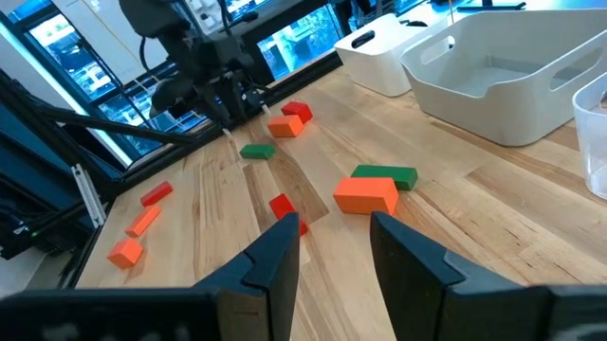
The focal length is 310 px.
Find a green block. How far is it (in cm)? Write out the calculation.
Pixel: (403, 174)
Endpoints: (351, 175), (416, 179)
Size in the image = √((416 - 351)² + (179 - 175)²) = 65 px
Actual size ≈ 7.7 cm
Depth = focal length · actual size / size in the image = 310 · 7.7 / 65 = 36.7 cm
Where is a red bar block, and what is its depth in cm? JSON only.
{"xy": [296, 108], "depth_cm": 59.7}
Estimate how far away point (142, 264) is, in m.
0.455
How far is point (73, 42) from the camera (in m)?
3.044
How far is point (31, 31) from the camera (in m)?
2.952
